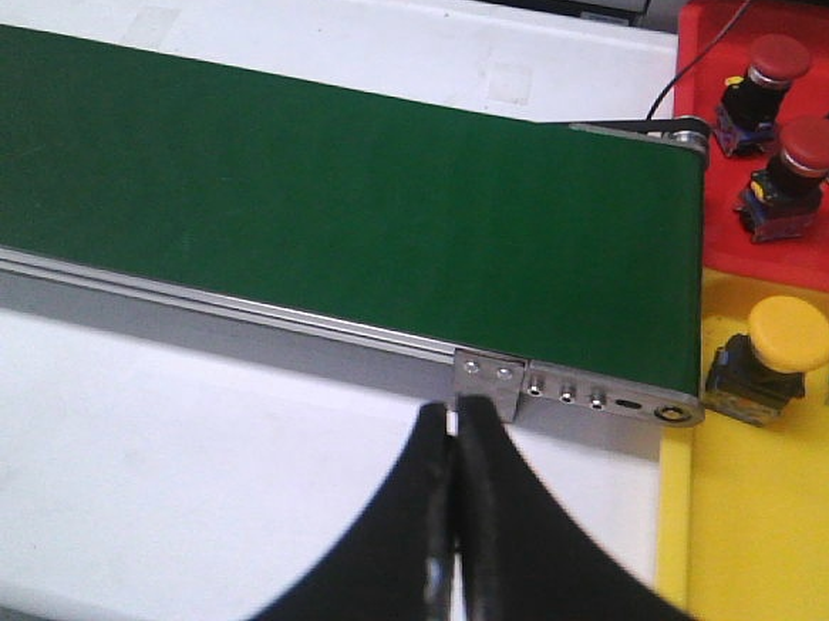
Suppose the planner mirrors the frame horizontally. Which side, right or left, holds the red button at pixel (x=778, y=56)?
left
If the yellow button at pixel (x=791, y=333) switched sides relative to the gripper, would it end up on the camera's left?
yes
For the yellow button at pixel (x=791, y=333) to switch to the other side of the gripper, must it move right or left in the camera's view?
left
